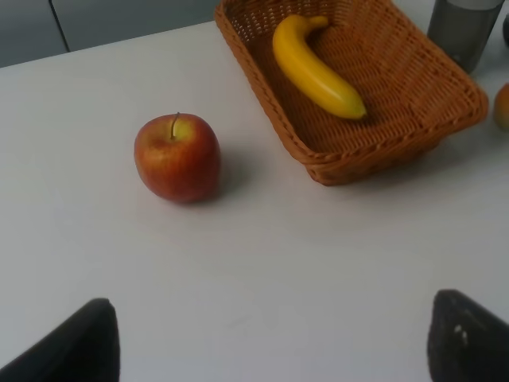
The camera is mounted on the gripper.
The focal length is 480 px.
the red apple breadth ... 76 millimetres.
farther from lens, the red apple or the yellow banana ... The yellow banana.
